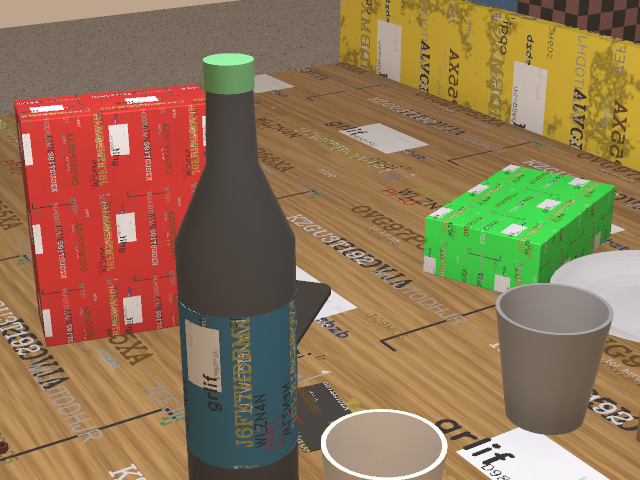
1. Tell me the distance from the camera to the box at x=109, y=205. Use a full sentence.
As far as I can tell, the box at x=109, y=205 is 35.8 in from the camera.
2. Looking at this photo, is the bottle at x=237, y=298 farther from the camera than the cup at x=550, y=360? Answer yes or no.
No
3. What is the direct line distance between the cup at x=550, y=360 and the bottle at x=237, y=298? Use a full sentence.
The cup at x=550, y=360 and the bottle at x=237, y=298 sit about 9.9 in from each other.
